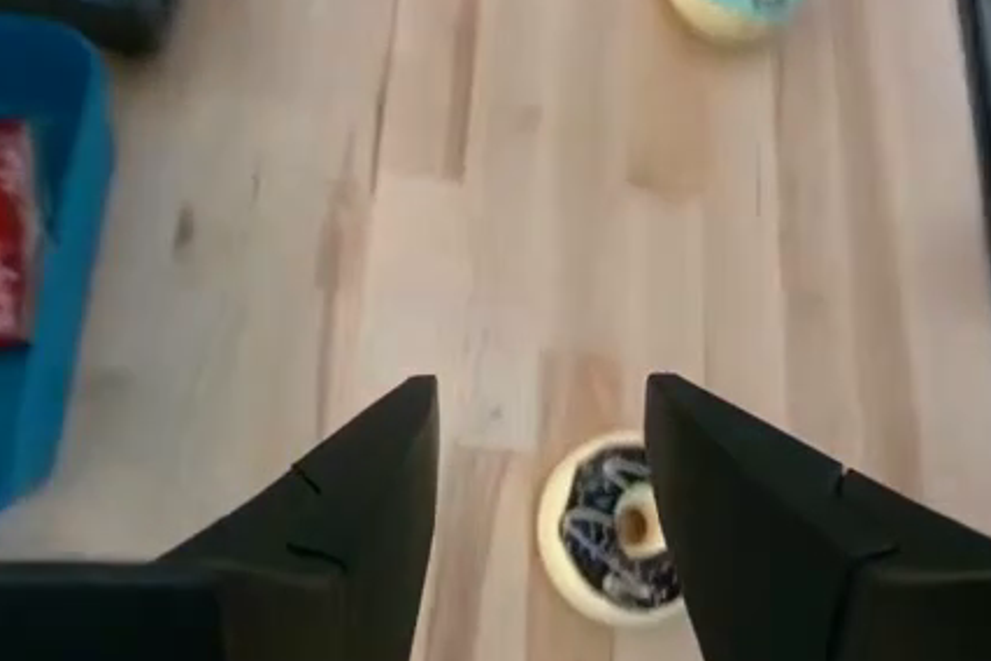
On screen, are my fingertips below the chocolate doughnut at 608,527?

no

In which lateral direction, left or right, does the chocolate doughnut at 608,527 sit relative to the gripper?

right

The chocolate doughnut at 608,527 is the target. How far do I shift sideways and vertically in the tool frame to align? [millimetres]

45 right and 157 down

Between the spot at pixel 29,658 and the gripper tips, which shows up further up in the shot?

the gripper tips

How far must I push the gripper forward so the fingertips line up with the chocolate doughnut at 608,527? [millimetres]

168

